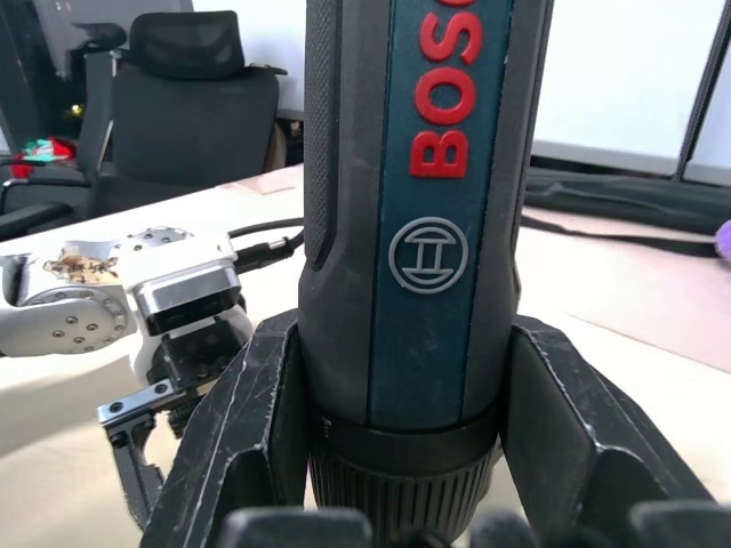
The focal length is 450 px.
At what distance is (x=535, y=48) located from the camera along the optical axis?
0.06m

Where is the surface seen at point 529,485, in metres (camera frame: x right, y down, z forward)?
(0.026, 0.035, 0.072)

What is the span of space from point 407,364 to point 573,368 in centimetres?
2.5

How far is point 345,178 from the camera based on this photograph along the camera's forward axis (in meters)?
0.07

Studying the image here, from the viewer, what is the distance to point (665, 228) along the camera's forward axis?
53.2 centimetres

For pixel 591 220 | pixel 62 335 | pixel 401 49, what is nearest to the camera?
pixel 401 49

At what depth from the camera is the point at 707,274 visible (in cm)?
43.7

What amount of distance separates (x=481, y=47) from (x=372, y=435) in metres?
0.06

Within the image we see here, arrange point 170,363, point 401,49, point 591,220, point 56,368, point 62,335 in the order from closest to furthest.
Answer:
point 401,49 < point 170,363 < point 62,335 < point 56,368 < point 591,220

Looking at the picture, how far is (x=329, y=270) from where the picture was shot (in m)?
0.07

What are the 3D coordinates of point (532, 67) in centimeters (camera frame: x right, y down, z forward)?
(2.3, -2.8, 6.3)

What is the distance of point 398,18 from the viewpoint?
6.0cm

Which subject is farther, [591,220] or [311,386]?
[591,220]

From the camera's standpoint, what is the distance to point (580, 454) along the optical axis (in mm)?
59

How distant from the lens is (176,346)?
0.580 feet

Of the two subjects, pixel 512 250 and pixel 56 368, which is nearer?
pixel 512 250

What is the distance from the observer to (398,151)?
0.06 m

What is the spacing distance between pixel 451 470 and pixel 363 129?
0.06 m

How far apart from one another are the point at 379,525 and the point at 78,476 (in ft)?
0.79

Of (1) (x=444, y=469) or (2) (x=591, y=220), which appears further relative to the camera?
(2) (x=591, y=220)

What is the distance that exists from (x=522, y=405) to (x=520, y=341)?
0.01 meters

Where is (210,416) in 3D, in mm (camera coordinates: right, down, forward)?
(-22, 20, 62)

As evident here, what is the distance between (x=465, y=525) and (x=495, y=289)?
4.9 cm
